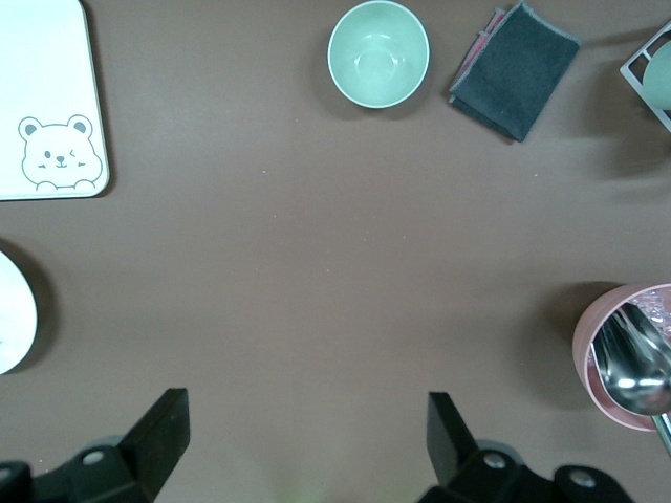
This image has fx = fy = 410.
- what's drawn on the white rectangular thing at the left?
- a winking cartoon bear
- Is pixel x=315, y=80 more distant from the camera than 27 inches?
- Nope.
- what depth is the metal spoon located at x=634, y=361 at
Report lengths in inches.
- 21.2 inches.
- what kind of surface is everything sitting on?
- it's all on a plain, smooth greyish-brown surface.
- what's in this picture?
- a robot's black gripper fingers reach in over a few household items, including a mint green bowl, folded cloths, a white board and a pink container with a spoon in it.
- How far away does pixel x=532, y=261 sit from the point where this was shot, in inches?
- 22.6 inches.
